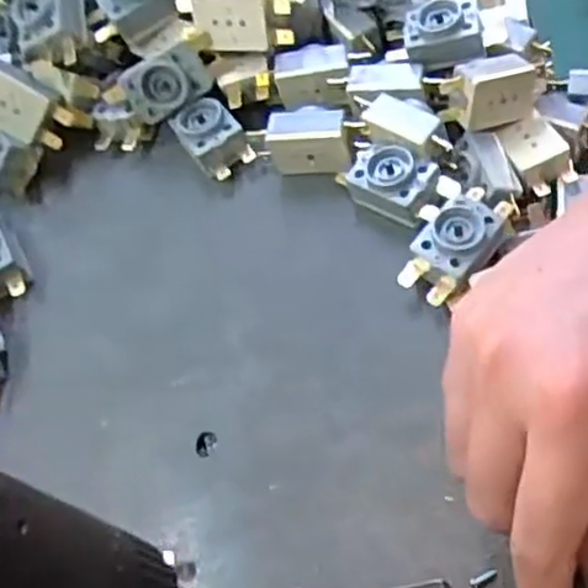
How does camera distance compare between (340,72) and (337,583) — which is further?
(340,72)

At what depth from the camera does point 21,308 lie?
39.4cm

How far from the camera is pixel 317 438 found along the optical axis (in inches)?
12.49

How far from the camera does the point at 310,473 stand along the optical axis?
311 mm

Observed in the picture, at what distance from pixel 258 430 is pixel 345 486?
4.6cm

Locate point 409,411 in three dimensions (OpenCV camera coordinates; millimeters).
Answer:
(47, 47, 308)

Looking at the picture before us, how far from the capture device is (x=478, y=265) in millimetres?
315

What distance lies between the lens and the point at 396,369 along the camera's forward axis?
317mm

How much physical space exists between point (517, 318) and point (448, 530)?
108 mm

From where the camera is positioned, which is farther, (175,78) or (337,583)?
(175,78)

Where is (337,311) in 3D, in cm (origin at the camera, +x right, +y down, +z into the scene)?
(2.0, 0.7, 34.0)

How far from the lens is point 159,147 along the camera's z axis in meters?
0.417

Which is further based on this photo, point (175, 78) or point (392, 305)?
point (175, 78)

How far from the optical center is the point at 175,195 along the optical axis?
1.311 feet

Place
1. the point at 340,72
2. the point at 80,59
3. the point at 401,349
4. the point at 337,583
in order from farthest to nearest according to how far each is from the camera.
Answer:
the point at 80,59, the point at 340,72, the point at 401,349, the point at 337,583

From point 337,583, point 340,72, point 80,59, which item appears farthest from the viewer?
point 80,59

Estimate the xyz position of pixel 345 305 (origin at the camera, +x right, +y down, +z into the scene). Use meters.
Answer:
(0.024, 0.004, 0.340)

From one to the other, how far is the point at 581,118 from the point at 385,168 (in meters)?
0.110

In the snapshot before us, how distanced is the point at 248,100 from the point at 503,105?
132 millimetres

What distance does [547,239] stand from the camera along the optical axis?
227 mm

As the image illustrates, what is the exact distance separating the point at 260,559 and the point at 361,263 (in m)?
0.128

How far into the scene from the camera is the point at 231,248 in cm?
37.4

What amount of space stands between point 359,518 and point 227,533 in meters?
0.051
